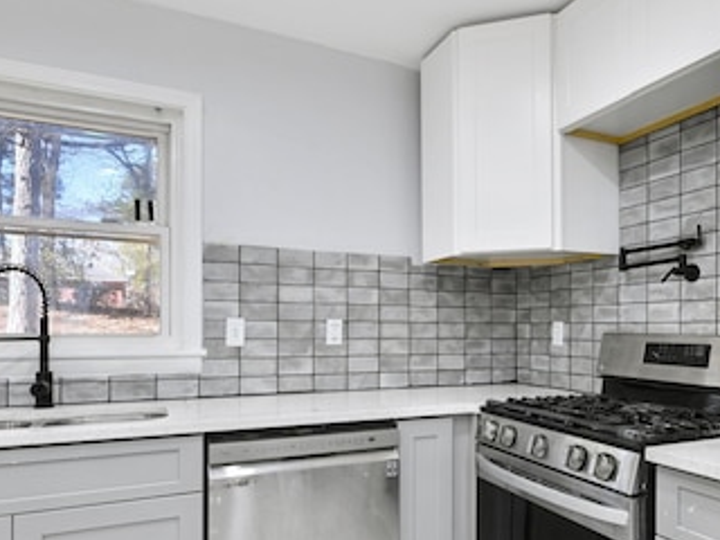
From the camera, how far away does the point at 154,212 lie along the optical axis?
260 centimetres

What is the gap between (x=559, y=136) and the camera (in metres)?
2.26

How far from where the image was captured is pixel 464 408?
211cm

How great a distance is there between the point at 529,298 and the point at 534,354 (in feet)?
0.93

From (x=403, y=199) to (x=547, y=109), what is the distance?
0.82m

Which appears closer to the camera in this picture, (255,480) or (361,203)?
(255,480)

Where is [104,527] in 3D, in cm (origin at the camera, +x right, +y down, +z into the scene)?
(-71, 74, 176)

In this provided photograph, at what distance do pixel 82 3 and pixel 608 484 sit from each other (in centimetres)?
248

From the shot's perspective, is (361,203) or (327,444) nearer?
(327,444)

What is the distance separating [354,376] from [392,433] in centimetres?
68

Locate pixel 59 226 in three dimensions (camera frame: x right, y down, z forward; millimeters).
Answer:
(-1082, -143, 2451)

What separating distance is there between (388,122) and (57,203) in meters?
1.40

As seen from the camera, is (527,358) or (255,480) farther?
(527,358)

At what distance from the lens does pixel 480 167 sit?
7.96 ft

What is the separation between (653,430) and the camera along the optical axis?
141 cm

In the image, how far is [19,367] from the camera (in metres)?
2.29

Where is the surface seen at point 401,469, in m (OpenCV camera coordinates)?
(0.16, 0.71, 2.04)

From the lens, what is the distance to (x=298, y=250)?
2.67 metres

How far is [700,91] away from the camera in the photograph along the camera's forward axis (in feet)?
6.10

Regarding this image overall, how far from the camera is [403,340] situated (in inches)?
109

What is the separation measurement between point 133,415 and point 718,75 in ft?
7.22
